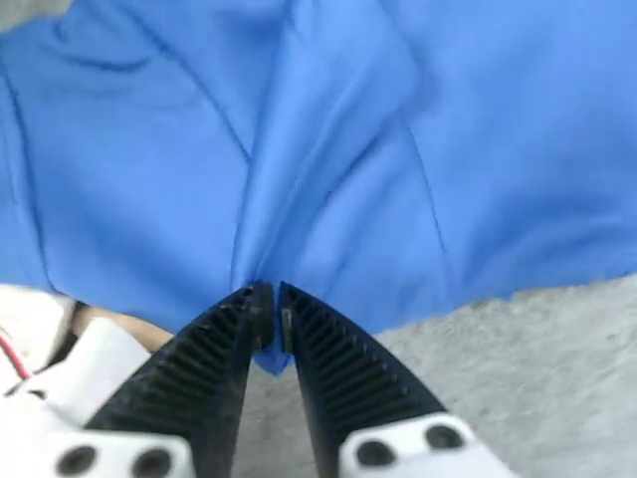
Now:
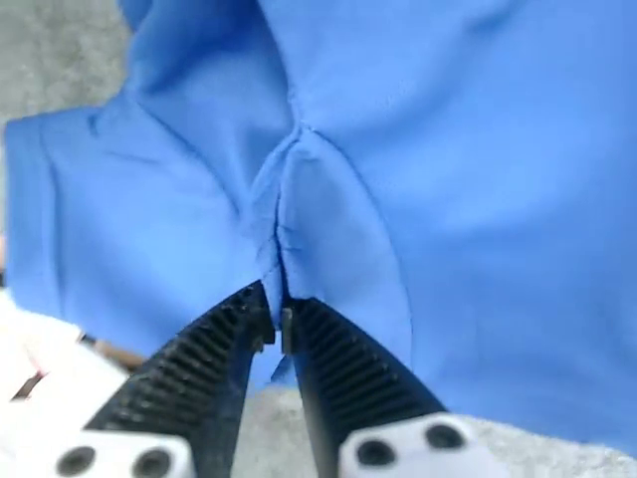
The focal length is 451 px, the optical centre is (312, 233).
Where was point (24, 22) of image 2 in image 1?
out of view
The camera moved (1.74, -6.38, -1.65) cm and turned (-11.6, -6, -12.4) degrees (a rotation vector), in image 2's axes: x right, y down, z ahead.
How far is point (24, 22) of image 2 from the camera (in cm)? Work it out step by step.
Match in image 1: out of view, so can't triangulate
Depth by eye ≈ 14.1 cm
